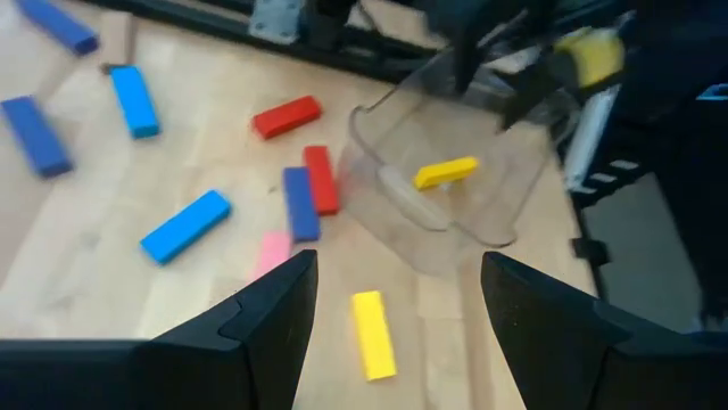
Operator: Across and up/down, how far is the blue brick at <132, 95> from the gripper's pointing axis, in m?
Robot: The gripper should go 0.234 m to the left and 0.038 m up.
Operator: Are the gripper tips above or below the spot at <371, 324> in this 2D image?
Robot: In the 2D image, the gripper tips are above the spot at <371, 324>.
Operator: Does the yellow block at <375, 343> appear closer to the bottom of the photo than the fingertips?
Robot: Yes.
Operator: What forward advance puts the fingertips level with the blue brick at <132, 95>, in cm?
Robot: Roughly 26.6 cm ahead of the tips.
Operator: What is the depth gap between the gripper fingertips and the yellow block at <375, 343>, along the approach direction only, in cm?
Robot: 15.8 cm more.
